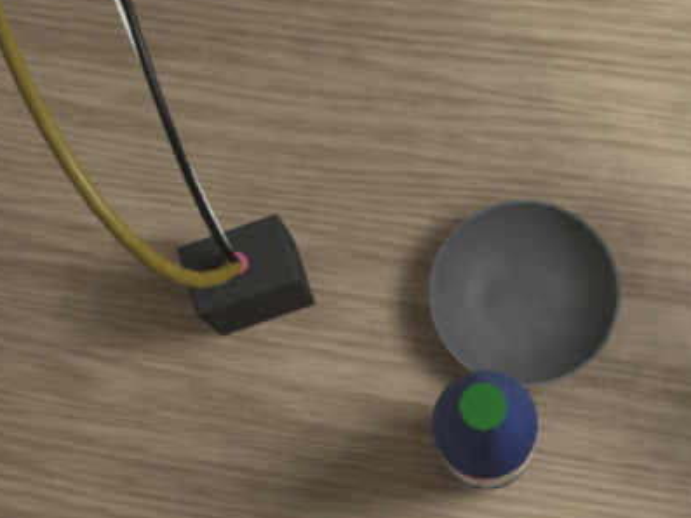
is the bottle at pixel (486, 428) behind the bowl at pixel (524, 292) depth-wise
nope

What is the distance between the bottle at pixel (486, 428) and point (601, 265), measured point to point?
Straight-line distance, the bottle at pixel (486, 428) to point (601, 265): 0.33 m.

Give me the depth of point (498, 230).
Relative to the camera, point (498, 230) sits at a depth of 1.31 m.

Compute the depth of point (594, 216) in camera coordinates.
Relative to the camera, point (594, 216) sits at a depth of 1.32 m.

